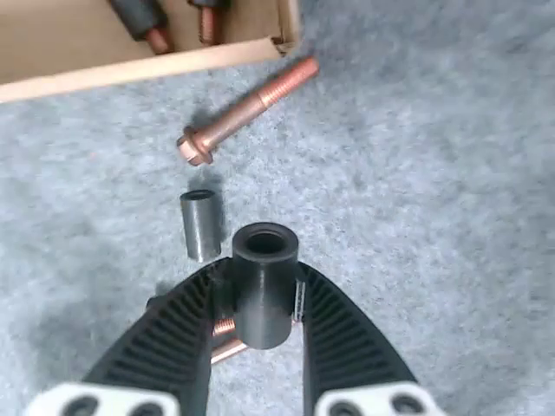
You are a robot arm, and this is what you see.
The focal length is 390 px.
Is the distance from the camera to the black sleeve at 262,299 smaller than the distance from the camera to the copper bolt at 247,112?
Yes.
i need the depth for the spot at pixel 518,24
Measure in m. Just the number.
0.17
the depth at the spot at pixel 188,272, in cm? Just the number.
23
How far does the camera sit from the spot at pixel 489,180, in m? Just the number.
0.20
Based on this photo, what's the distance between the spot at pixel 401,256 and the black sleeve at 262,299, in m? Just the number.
0.12
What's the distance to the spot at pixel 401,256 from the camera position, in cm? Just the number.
22
